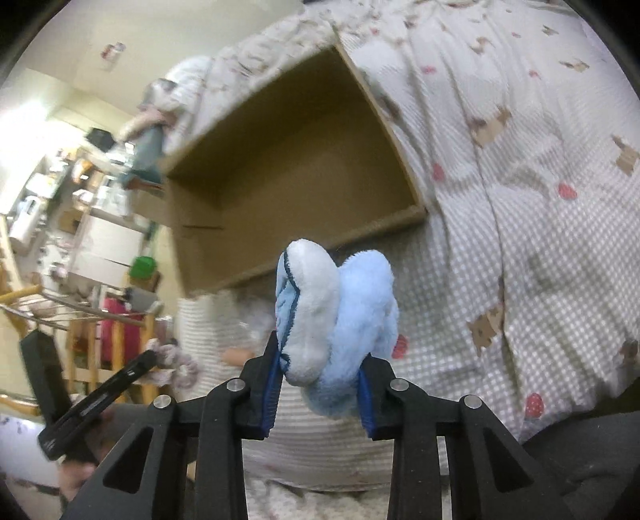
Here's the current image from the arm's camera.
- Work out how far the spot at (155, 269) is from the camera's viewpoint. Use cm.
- 185.1 centimeters
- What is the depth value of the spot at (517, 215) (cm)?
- 15.4 centimeters
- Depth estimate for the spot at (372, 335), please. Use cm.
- 10.0 centimeters
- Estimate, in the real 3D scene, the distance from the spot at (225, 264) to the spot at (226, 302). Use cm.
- 5.8 centimeters
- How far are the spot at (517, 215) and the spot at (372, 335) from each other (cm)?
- 17.5 centimeters
